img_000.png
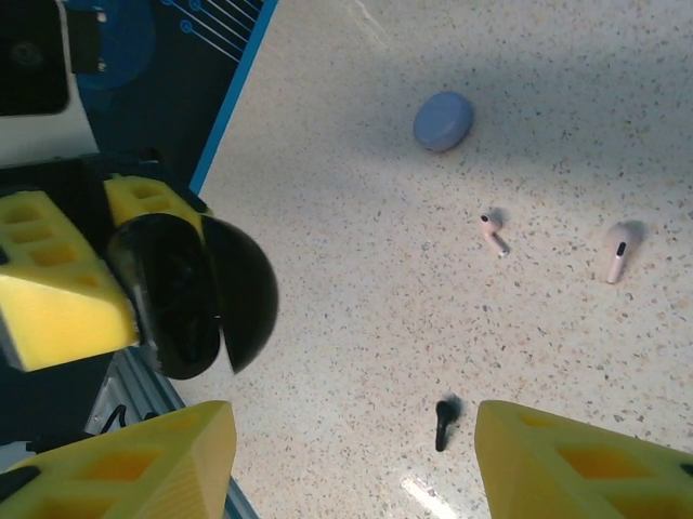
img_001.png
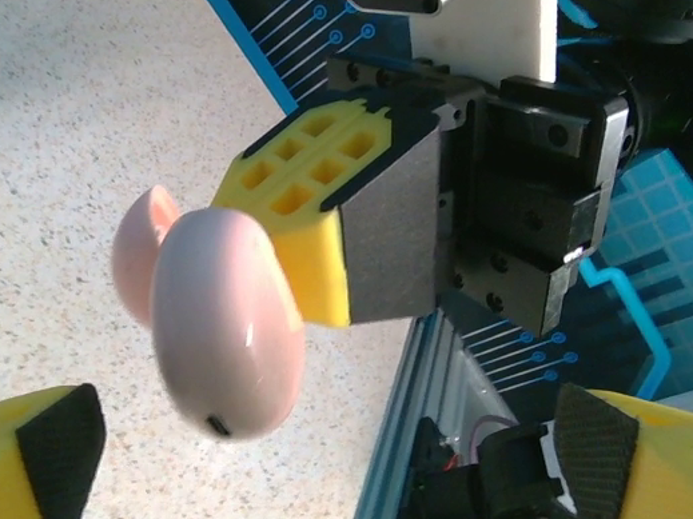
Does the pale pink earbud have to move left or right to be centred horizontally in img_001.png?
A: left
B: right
B: right

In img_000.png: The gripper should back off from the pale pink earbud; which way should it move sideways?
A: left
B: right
A: left

